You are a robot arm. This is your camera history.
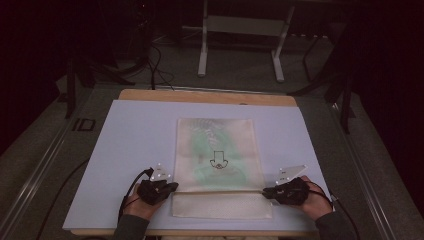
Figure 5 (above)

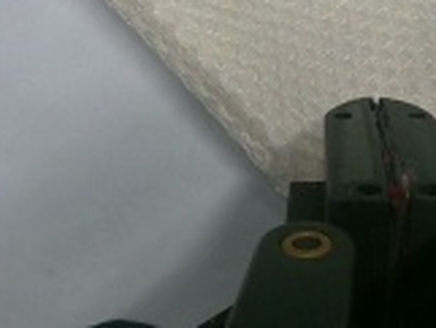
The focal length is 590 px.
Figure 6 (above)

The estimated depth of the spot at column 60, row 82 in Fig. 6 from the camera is 12.4 centimetres.
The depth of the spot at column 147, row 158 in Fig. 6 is 11.7 centimetres.
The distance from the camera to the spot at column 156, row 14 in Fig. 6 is 12.3 centimetres.
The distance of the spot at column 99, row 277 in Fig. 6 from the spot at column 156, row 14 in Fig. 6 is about 5.3 centimetres.
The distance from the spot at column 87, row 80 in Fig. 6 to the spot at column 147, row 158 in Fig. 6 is 2.1 centimetres.
